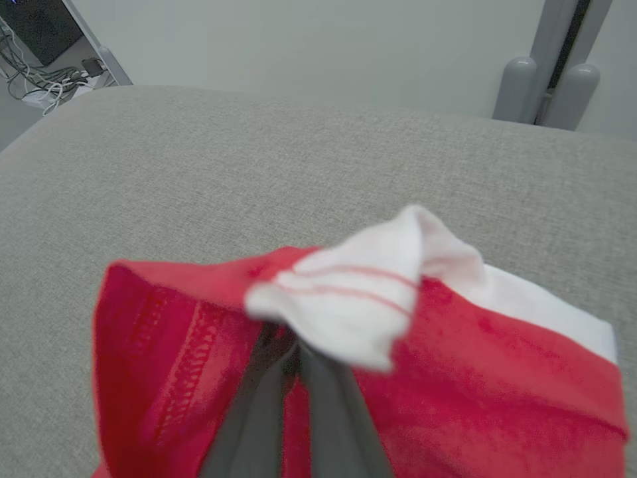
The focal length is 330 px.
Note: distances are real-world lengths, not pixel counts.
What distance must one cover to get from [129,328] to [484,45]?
556mm

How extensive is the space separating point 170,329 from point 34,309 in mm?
147

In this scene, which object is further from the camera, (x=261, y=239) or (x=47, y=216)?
(x=47, y=216)

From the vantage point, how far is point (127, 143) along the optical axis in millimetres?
298

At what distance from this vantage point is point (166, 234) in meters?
0.208

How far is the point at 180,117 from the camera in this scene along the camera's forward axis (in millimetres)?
314

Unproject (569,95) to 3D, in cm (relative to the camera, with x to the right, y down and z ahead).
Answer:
(33.3, -18.9, 46.6)

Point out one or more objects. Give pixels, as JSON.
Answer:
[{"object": "garment", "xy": [492, 392]}]

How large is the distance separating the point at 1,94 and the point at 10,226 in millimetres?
1866

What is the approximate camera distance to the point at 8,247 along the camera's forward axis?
0.777 ft

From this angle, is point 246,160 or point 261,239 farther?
point 246,160

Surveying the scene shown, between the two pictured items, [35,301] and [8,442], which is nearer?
[8,442]

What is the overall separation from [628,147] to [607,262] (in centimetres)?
10.1

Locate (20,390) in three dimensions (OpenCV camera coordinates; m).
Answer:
(-0.165, 0.083, 0.158)

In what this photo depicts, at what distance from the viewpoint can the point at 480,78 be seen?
0.515 metres

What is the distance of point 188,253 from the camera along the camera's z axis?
0.193 m

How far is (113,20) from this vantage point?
0.780 meters

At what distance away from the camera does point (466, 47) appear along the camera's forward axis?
1.611 ft
